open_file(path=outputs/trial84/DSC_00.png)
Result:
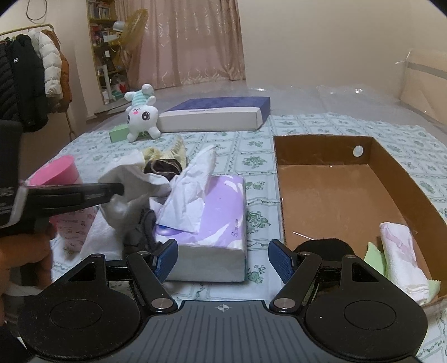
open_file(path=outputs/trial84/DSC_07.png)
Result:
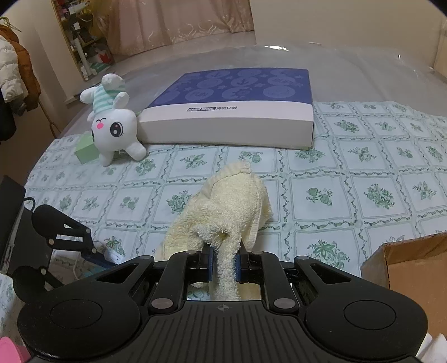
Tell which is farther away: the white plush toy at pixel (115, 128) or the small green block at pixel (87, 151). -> The small green block.
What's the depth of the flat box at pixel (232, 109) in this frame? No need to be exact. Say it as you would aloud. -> Thirty-four centimetres.
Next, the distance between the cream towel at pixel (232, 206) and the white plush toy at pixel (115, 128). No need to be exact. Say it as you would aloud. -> Thirty-two centimetres.
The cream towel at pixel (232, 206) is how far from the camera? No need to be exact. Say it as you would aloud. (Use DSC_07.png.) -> Fourteen centimetres.
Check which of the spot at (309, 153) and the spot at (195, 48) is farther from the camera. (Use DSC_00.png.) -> The spot at (195, 48).
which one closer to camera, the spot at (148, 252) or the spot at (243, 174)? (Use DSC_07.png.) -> The spot at (243, 174).
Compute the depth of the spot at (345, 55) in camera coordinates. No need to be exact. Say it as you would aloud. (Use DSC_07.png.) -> Sixty-two centimetres.
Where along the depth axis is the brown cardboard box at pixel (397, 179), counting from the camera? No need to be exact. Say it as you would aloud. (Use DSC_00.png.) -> Twenty-five centimetres.
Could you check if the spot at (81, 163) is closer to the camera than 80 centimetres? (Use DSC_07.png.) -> Yes.
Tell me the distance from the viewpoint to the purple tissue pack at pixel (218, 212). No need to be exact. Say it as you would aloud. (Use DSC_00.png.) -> Twenty-one centimetres.
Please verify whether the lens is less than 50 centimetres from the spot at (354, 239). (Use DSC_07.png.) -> Yes.
